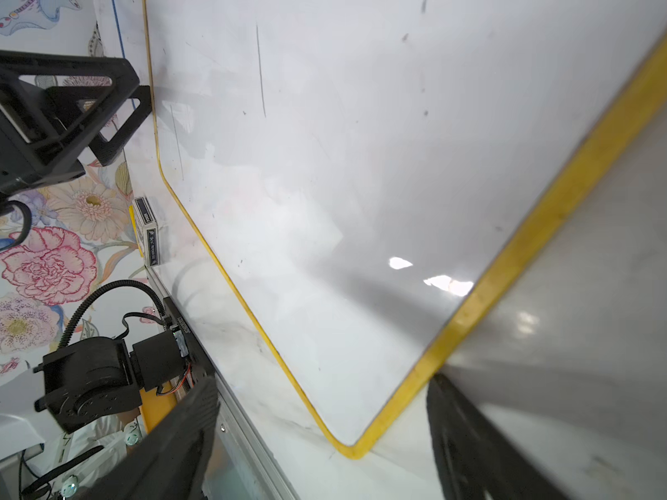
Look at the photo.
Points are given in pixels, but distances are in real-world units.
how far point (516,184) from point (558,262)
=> 0.7 inches
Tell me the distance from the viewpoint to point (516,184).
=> 2.6 inches
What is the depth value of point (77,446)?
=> 25.3 inches
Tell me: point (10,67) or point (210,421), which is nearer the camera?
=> Point (210,421)
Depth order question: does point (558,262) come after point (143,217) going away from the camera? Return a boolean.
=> False
